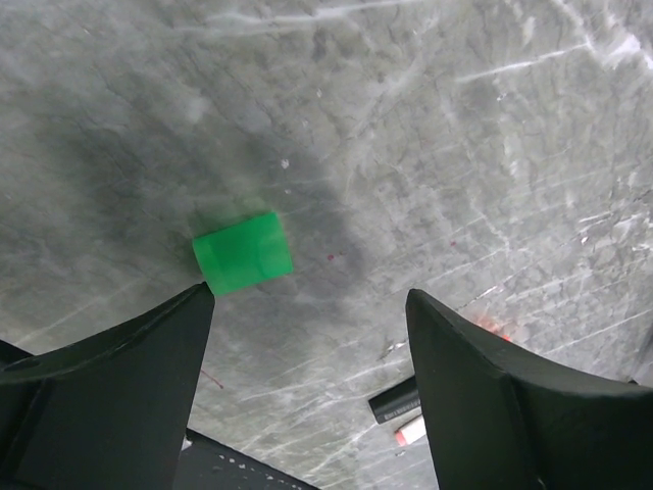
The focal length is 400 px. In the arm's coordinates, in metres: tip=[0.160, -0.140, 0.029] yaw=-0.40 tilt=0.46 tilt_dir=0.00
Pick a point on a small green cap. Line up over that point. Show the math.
Small green cap: pixel (241, 255)
Going straight down, the gripper lands at: (288, 257)
Error right in the picture ≈ -0.021 m
Error up in the picture ≈ 0.015 m
Picture right, in the arm's axes = (cos(yaw), sin(yaw)) = (cos(-0.40), sin(-0.40)) = (0.921, -0.389)
Picture up, in the arm's axes = (-sin(yaw), cos(yaw)) = (0.389, 0.921)
Move = error right * picture right + error up * picture up = -0.021 * (0.921, -0.389) + 0.015 * (0.389, 0.921) = (-0.014, 0.022) m
Target = tip + move = (0.160, -0.140) + (-0.014, 0.022) = (0.146, -0.118) m
Distance to move = sqrt((-0.014)^2 + 0.022^2) = 0.026 m
Lined up before the move (within 0.02 m)? 0.026 >= 0.02, so no
